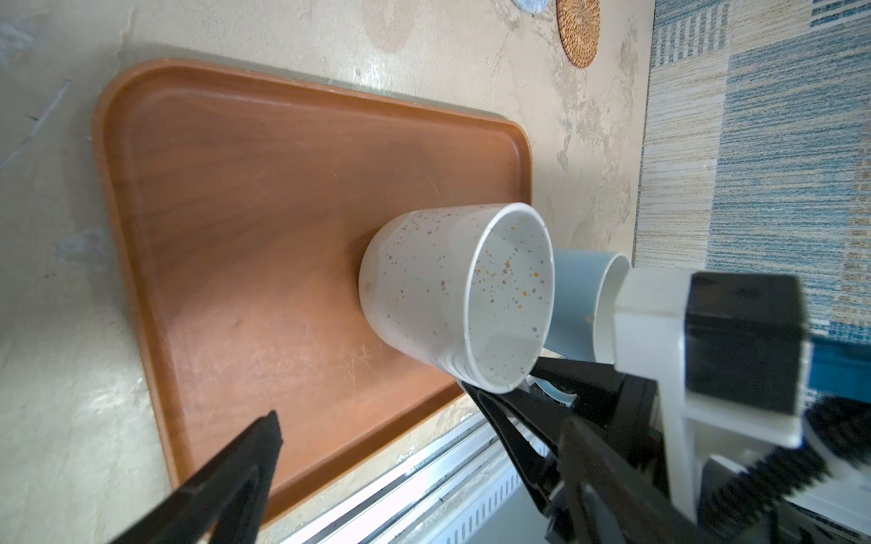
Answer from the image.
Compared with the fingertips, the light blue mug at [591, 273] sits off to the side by 125 mm to the right.
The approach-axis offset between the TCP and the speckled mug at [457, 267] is 59 mm.
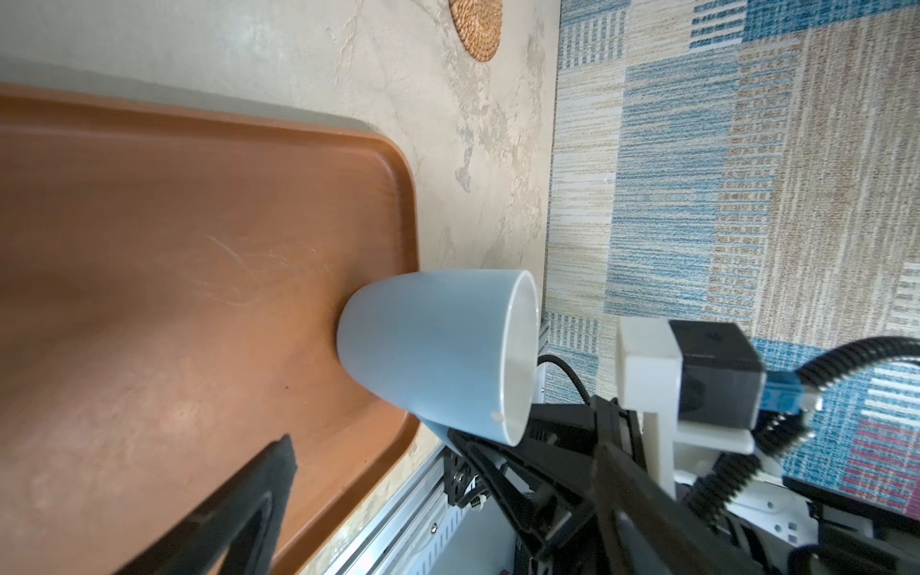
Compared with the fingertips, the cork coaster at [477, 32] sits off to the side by 38 mm to the right.
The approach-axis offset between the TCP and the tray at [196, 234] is 66 mm.
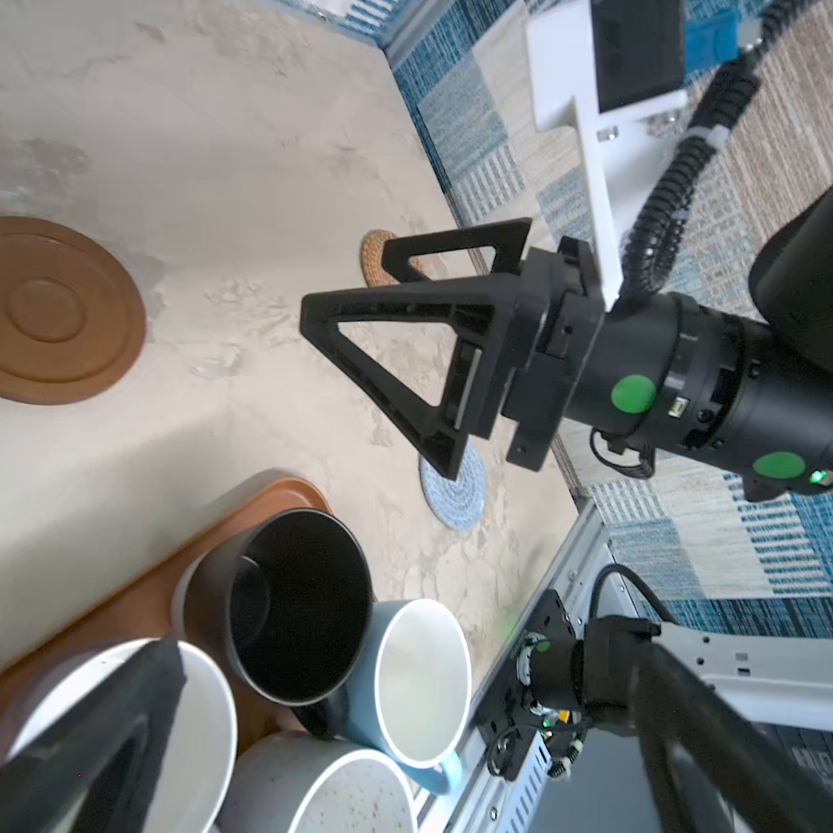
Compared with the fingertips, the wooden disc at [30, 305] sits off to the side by 220 mm to the left.
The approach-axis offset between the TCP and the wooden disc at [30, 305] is 216 mm.
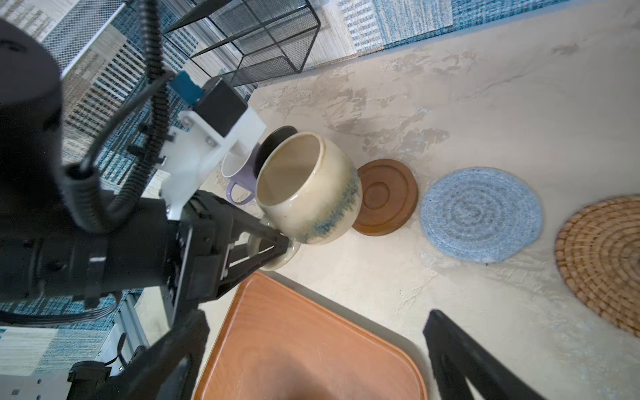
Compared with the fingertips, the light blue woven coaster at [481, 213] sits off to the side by 181 mm to the right.
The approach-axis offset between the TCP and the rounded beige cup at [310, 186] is 107 mm.
